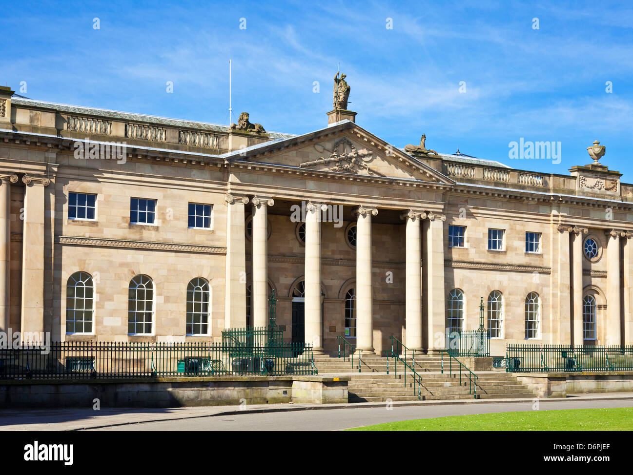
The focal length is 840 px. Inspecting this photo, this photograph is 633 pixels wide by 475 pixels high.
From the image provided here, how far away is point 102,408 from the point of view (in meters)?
26.2

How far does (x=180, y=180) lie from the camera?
37.3m

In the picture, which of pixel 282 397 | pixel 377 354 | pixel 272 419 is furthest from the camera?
pixel 377 354

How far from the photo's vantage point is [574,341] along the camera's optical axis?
46.8 meters

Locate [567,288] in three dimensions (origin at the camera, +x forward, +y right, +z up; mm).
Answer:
(47215, 14168, -2861)

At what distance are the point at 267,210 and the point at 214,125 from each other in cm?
560

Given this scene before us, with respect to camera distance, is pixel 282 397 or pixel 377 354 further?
pixel 377 354

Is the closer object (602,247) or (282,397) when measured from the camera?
(282,397)

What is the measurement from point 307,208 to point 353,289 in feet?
20.7

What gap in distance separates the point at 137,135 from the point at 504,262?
21382mm

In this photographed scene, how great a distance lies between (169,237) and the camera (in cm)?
3710

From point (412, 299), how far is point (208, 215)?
437 inches

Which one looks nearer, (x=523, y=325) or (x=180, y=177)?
(x=180, y=177)

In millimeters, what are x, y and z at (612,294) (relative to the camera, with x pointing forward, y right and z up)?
(49089, 17362, -3346)

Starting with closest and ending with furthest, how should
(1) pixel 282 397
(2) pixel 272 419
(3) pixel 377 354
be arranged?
1. (2) pixel 272 419
2. (1) pixel 282 397
3. (3) pixel 377 354

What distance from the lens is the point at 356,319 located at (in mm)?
43124

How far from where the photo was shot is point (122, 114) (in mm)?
41315

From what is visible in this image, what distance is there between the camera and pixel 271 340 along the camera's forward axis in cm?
3272

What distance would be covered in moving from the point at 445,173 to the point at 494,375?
12413mm

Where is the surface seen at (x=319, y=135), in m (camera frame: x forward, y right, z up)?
(39.44, 0.14, 4.80)

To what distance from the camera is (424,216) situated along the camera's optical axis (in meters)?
42.7

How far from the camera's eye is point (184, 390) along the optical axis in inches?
1075
